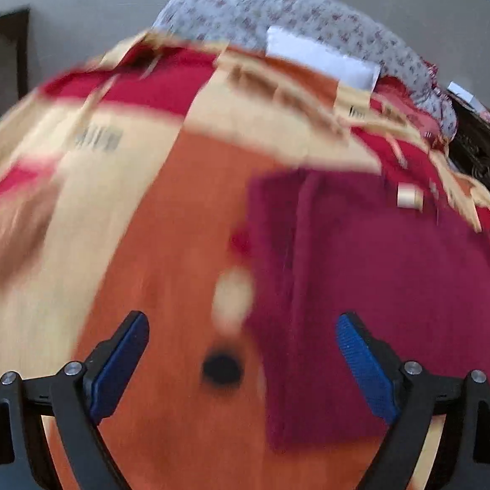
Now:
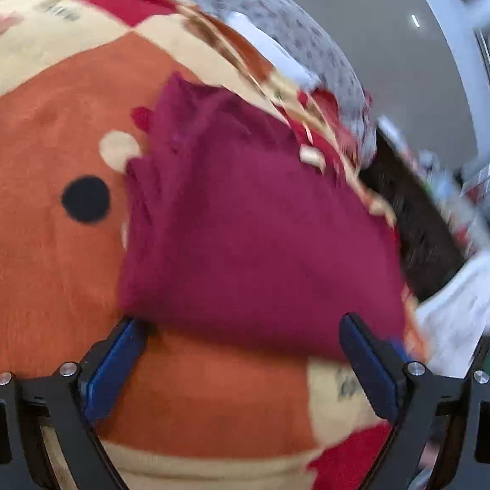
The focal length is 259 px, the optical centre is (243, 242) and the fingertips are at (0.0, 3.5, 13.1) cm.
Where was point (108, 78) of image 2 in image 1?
[189, 210]
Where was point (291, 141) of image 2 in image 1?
[386, 190]
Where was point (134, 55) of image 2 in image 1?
[201, 162]
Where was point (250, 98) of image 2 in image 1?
[334, 158]
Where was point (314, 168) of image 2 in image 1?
[414, 210]
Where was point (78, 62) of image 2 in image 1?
[150, 206]
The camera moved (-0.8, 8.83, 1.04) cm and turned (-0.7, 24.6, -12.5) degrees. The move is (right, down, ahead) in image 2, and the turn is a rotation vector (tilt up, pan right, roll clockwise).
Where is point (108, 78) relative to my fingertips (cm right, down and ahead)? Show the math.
In image 1: (189, 210)
Lens distortion: too large to triangulate
Depth ≈ 15.8 cm
Right of the camera ≈ -11.0 cm
Down from the camera ≈ -13.3 cm
Offset = (right, down, depth) - fingertips = (-11.0, -13.3, 15.8) - (0.0, 3.5, 13.1) = (-11.0, -16.8, 2.7) cm
Is that point where the fingertips would close? no
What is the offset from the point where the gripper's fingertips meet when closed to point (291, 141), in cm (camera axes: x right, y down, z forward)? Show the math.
In image 1: (386, 190)
Lens distortion: too large to triangulate
Depth ≈ 31.5 cm
Right of the camera ≈ 6.2 cm
Down from the camera ≈ -13.1 cm
Offset = (right, down, depth) - fingertips = (6.2, -13.1, 31.5) - (0.0, 3.5, 13.1) = (6.2, -16.6, 18.4) cm
Is that point where the fingertips would close? no
